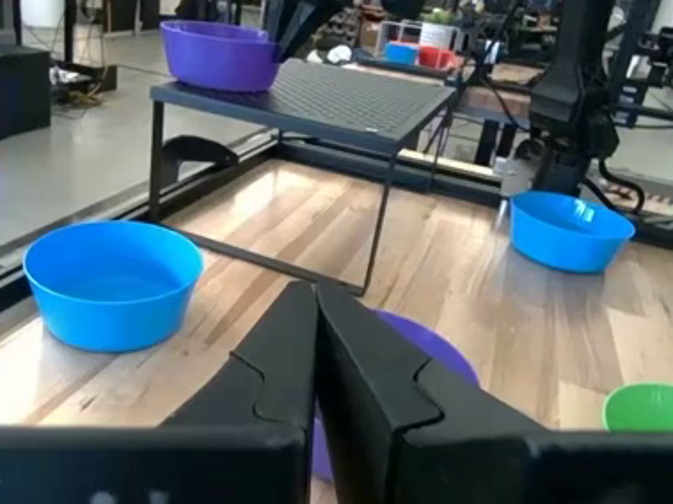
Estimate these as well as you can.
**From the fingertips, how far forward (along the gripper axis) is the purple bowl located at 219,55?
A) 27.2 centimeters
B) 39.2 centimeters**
B

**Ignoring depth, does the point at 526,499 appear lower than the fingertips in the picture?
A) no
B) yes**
B

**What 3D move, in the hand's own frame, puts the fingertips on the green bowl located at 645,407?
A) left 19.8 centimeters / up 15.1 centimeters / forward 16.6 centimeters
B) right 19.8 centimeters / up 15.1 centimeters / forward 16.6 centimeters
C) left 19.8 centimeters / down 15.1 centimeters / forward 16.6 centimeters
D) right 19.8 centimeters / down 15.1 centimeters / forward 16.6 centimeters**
D

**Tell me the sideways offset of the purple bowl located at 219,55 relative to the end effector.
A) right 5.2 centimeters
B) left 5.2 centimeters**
B

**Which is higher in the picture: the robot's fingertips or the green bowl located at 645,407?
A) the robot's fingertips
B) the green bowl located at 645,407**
A

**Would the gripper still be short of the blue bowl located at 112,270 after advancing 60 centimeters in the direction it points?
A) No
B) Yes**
A

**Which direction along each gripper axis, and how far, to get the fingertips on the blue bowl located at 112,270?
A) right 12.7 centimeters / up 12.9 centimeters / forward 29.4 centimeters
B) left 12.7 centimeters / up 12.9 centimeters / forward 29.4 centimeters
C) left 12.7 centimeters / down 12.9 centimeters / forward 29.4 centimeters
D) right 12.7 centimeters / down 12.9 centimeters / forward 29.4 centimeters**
C

